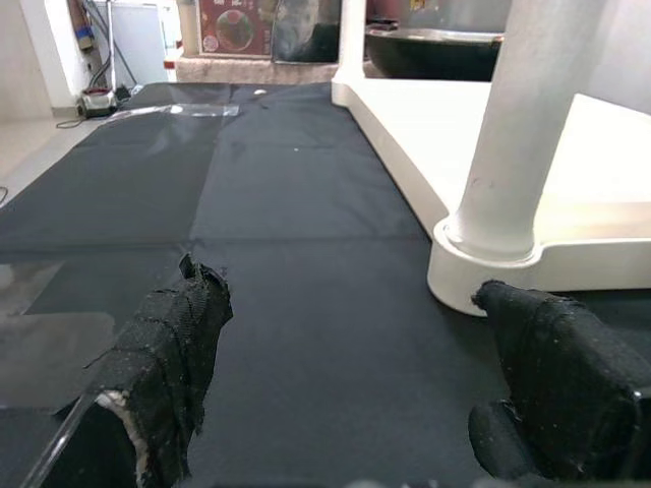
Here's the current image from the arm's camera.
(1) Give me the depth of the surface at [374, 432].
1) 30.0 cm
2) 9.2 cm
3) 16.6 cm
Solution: 3
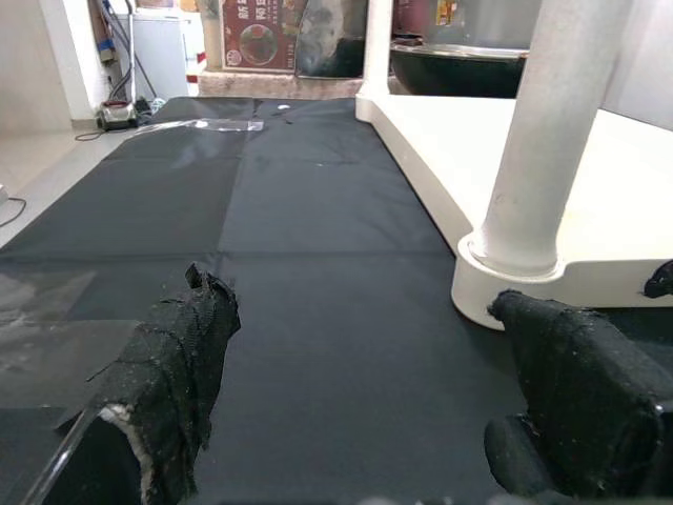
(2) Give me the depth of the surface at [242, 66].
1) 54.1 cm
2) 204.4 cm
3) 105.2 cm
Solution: 3
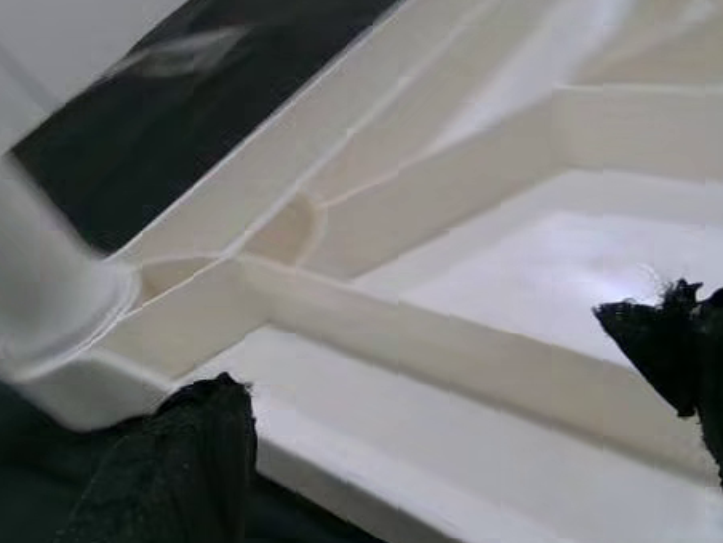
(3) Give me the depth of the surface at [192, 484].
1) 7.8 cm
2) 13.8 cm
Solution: 1
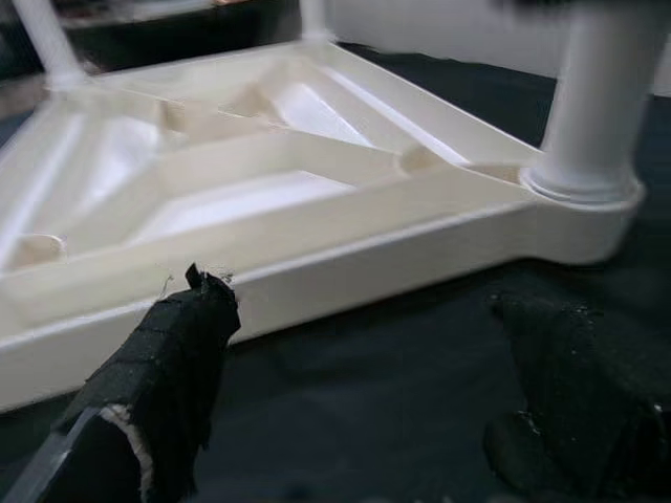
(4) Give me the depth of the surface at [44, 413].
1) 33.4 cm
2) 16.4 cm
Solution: 2
